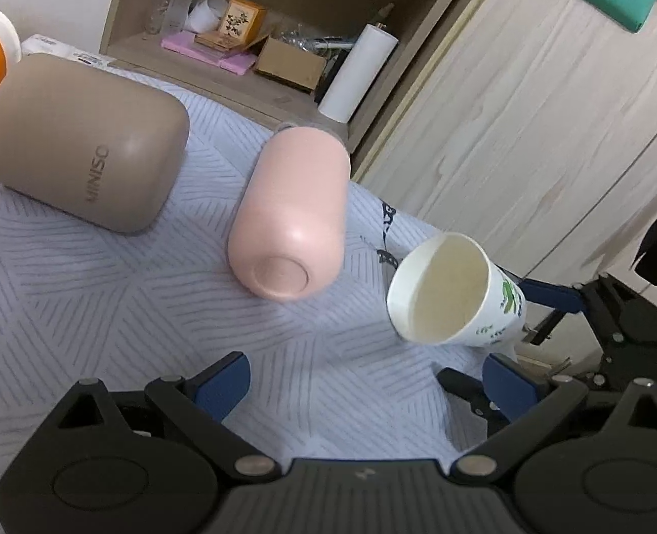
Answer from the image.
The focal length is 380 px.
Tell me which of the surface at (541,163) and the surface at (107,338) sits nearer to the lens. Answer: the surface at (107,338)
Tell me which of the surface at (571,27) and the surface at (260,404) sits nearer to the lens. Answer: the surface at (260,404)
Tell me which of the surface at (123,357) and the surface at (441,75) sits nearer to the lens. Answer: the surface at (123,357)
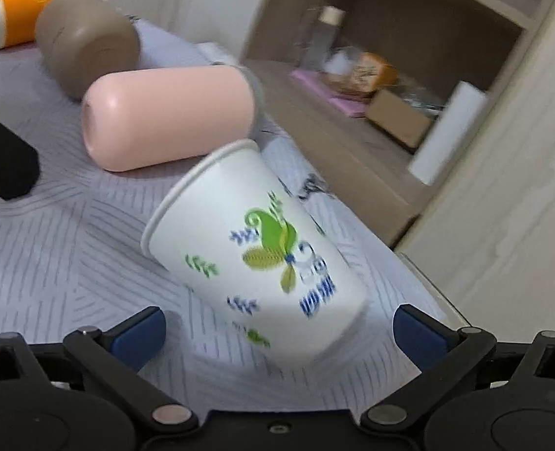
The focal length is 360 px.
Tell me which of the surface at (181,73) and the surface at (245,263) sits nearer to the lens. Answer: the surface at (245,263)
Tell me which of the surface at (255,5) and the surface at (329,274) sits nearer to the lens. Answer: the surface at (329,274)
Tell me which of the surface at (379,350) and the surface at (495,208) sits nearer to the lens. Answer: the surface at (379,350)
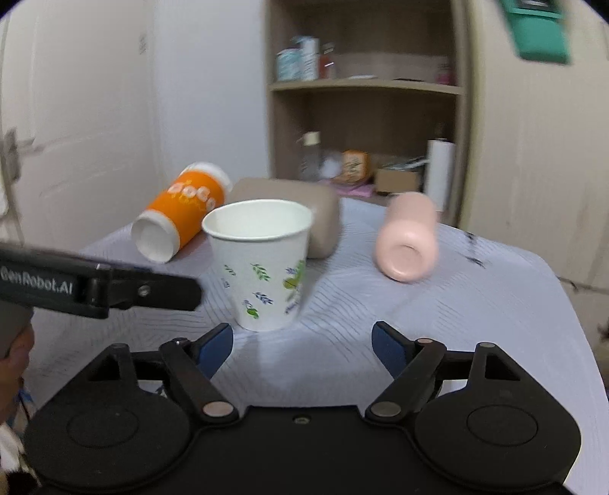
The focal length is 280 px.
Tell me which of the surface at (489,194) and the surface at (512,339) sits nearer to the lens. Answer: the surface at (512,339)
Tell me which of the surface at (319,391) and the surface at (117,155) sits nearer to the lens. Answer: the surface at (319,391)
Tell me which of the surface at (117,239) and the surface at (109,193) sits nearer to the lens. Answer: the surface at (117,239)
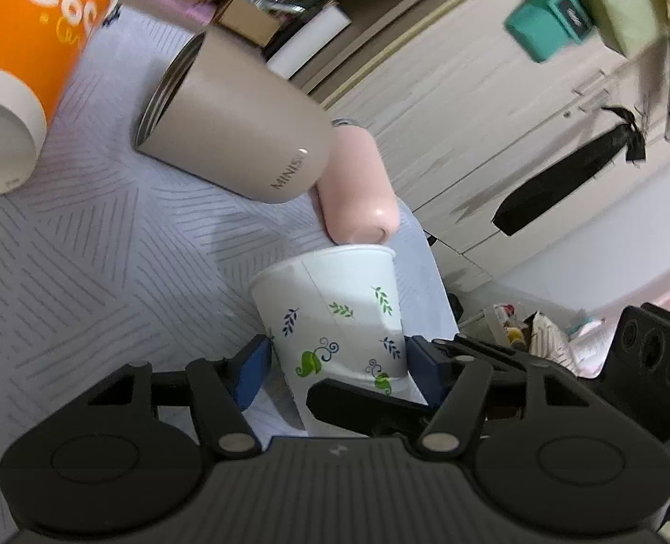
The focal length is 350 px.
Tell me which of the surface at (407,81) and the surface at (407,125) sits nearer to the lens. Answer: the surface at (407,81)
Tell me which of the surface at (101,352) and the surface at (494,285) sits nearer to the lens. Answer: the surface at (101,352)
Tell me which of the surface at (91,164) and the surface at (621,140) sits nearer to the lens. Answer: the surface at (91,164)
